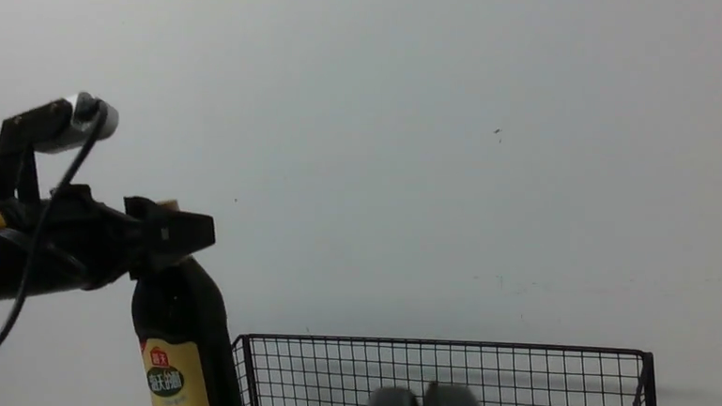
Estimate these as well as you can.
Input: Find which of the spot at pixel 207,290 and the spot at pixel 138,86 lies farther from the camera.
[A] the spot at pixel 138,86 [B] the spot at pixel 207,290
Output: [A] the spot at pixel 138,86
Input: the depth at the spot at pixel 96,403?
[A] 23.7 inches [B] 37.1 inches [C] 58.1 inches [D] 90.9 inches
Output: [B] 37.1 inches
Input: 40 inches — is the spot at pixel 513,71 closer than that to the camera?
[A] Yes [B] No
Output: [A] Yes
